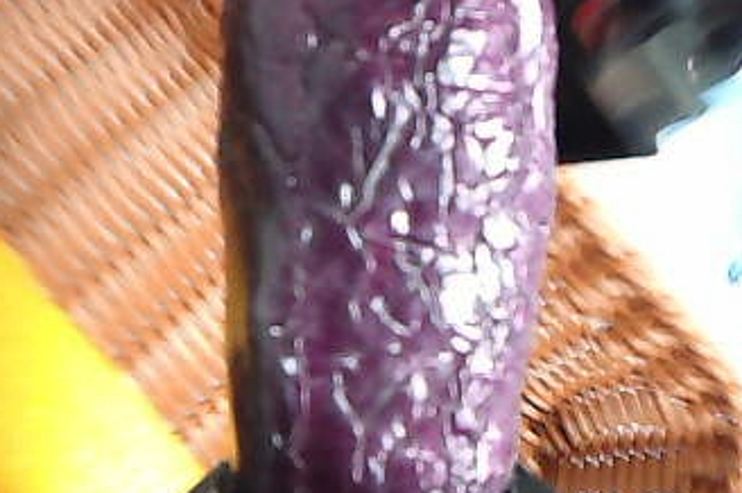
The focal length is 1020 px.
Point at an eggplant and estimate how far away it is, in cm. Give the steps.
Position in the image: (392, 267)
Edges: (240, 317), (532, 318)
Apparent size = √((532 - 240)² + (318 - 317)²) = 292 px
Physical size ≈ 3.1 cm
Distance from the camera = focal length · physical size / apparent size = 1020 · 3.1 / 292 = 10.8 cm
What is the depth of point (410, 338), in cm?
10.3
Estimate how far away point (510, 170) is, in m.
0.10
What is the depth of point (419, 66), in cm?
9.6
